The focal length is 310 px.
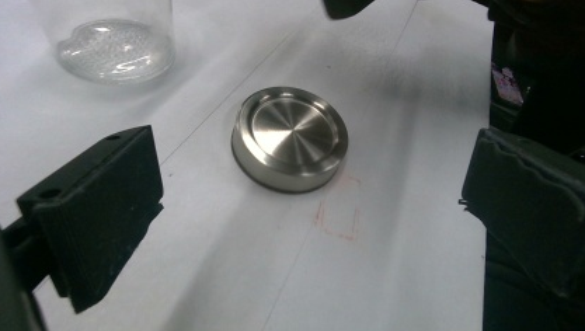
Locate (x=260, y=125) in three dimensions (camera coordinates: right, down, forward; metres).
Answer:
(-0.019, -0.024, 0.185)

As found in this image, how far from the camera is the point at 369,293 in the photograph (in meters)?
0.162

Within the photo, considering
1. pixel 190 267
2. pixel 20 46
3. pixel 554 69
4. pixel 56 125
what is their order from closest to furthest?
pixel 190 267 < pixel 56 125 < pixel 20 46 < pixel 554 69

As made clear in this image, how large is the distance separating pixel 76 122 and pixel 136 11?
82 millimetres

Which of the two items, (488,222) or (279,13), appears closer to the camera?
(488,222)

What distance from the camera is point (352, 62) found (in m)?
0.279

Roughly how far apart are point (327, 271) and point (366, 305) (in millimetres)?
26

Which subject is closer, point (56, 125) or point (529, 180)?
point (529, 180)

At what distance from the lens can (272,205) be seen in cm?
17.7

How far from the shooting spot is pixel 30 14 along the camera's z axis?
21.5 centimetres

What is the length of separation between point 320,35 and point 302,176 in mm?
176

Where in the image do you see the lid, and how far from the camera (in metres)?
(289, 138), 0.186 metres

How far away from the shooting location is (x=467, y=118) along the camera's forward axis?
277mm

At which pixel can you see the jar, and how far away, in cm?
[111, 39], 20.5 cm

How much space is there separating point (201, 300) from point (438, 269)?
0.444ft

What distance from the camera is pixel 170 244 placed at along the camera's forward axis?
150 mm

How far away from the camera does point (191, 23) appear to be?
0.253 m

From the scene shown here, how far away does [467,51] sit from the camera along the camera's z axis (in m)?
0.352

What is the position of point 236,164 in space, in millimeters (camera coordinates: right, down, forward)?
(-34, 0, 186)
